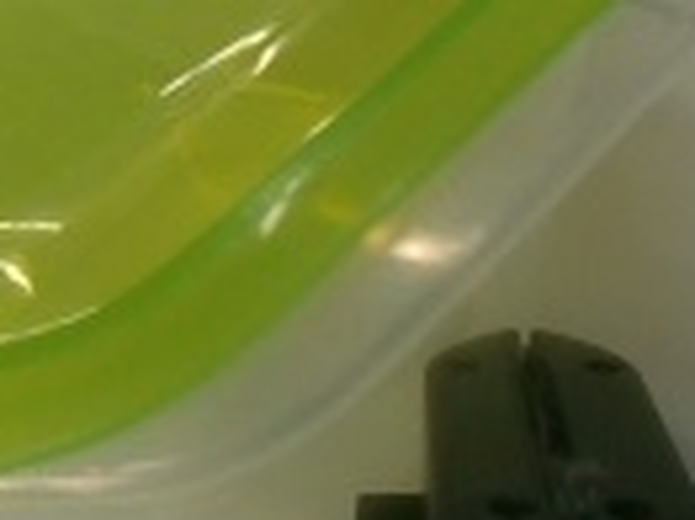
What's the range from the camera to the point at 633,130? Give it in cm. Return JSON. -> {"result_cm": 13.4}
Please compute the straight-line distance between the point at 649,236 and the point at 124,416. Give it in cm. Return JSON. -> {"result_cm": 6.4}
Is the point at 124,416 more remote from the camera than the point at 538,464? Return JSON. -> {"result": true}
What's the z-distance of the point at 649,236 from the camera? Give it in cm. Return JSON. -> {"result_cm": 13.4}
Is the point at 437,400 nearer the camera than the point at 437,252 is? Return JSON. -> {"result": true}
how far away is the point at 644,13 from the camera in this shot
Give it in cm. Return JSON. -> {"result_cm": 14.4}
